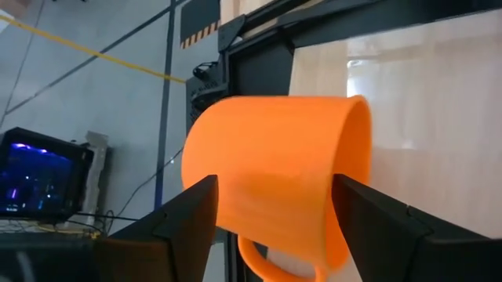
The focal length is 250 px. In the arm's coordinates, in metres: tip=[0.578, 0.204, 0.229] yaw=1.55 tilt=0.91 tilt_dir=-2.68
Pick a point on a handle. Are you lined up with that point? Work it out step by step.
Handle: at (267, 270)
Where the gripper would land if lowered straight down: (278, 188)
Error right in the picture ≈ -0.041 m
Error up in the picture ≈ -0.036 m
Picture right, in the arm's axes = (cos(yaw), sin(yaw)) = (cos(1.55), sin(1.55)) = (0.021, 1.000)
Picture up, in the arm's axes = (-sin(yaw), cos(yaw)) = (-1.000, 0.021)
Move = error right · picture right + error up · picture up = -0.041 · (0.021, 1.000) + (-0.036) · (-1.000, 0.021) = (0.035, -0.042) m
Goal = tip + move = (0.578, 0.204) + (0.035, -0.042) = (0.613, 0.162) m
Distance to move = √(0.035² + (-0.042)²) = 0.055 m
Lined up (within 0.02 m)? 0.055 ≥ 0.02, so no
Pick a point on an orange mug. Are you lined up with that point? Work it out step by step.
Orange mug: at (272, 142)
Where the gripper would land if lowered straight down: (278, 188)
Error right in the picture ≈ 0.000 m
Error up in the picture ≈ 0.021 m
Picture right, in the arm's axes = (cos(yaw), sin(yaw)) = (cos(1.55), sin(1.55)) = (0.021, 1.000)
Picture up, in the arm's axes = (-sin(yaw), cos(yaw)) = (-1.000, 0.021)
Move = error right · picture right + error up · picture up = 0.000 · (0.021, 1.000) + 0.021 · (-1.000, 0.021) = (-0.021, 0.000) m
Goal = tip + move = (0.578, 0.204) + (-0.021, 0.000) = (0.557, 0.204) m
Distance to move = √((-0.021)² + 0.000²) = 0.021 m
Lined up (within 0.02 m)? 0.021 ≥ 0.02, so no
